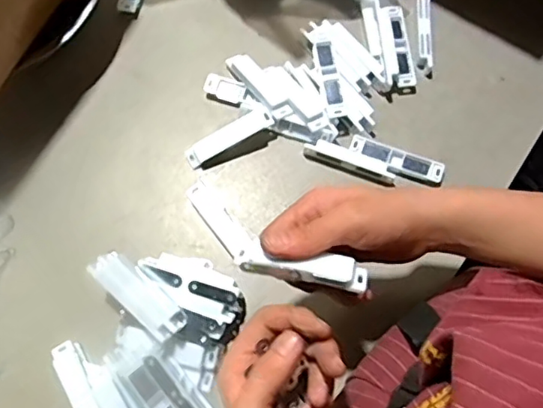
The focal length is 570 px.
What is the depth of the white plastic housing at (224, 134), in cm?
57.4
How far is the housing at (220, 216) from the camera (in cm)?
56.2
